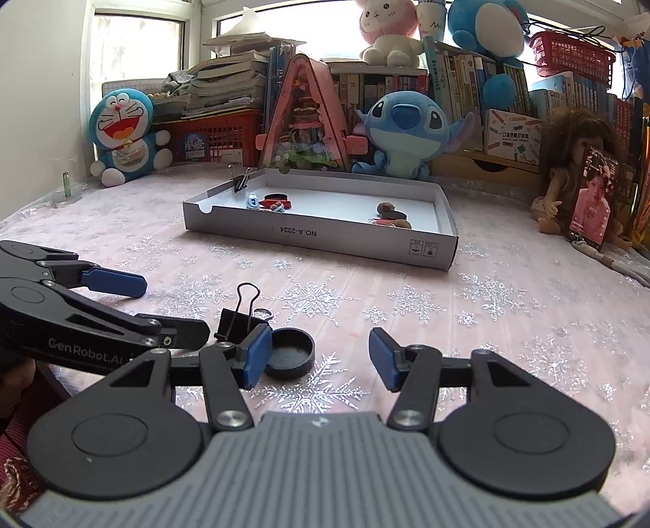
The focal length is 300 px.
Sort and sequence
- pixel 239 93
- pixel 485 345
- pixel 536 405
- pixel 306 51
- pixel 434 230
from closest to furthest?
pixel 536 405 < pixel 485 345 < pixel 434 230 < pixel 239 93 < pixel 306 51

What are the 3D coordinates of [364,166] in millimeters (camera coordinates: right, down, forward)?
(73, -155, 492)

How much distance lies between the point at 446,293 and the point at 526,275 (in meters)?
0.11

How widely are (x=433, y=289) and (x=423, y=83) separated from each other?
46.4cm

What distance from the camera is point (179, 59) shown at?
791 mm

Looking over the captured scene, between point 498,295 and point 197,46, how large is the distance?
1.12m

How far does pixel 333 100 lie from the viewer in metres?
0.52

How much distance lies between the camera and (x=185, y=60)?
795 millimetres

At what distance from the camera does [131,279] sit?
0.698 feet

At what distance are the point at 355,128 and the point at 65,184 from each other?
0.61 meters

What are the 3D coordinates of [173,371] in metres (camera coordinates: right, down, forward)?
(-0.045, 0.034, 0.079)

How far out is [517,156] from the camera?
1.614 ft

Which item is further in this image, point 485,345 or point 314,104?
point 314,104

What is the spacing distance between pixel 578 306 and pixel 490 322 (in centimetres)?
12.1

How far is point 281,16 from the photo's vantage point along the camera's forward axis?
0.71 m

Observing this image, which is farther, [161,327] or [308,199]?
[308,199]

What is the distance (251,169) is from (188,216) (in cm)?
35.1

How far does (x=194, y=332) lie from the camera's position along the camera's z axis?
0.17 meters

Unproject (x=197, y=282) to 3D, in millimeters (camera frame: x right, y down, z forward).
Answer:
(-107, 21, 247)

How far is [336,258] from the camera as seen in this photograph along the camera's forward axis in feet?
0.95

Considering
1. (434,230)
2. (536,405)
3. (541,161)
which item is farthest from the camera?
(541,161)

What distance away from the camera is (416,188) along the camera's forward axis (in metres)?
0.46

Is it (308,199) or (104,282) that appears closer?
(104,282)
